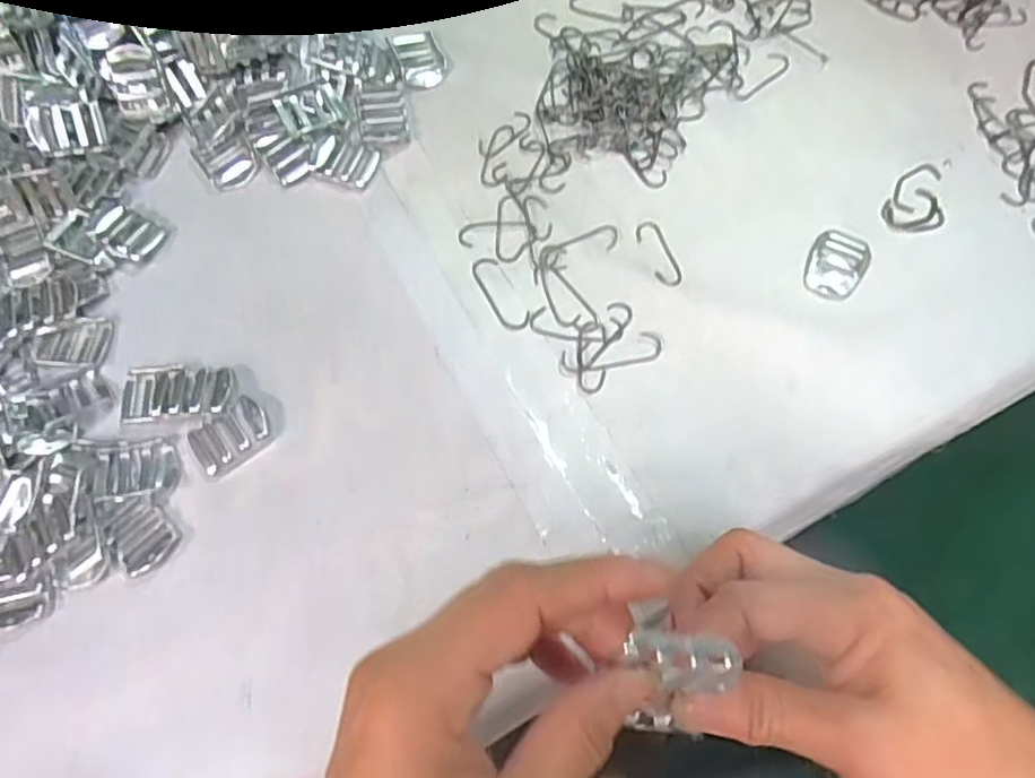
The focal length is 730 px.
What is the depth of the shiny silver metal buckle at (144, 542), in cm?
35.8
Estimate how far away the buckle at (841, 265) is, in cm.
39.8
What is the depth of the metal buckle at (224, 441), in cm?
37.4
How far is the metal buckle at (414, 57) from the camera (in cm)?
45.5
